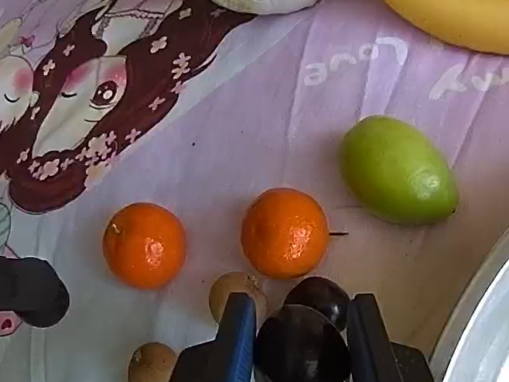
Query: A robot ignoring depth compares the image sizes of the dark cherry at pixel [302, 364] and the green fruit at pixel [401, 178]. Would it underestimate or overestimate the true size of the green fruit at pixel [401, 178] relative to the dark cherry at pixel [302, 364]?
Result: underestimate
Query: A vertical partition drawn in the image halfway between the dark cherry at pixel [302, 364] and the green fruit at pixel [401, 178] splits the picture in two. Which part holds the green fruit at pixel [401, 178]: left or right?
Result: right
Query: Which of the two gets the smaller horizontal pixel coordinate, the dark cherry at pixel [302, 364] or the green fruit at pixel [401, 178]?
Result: the dark cherry
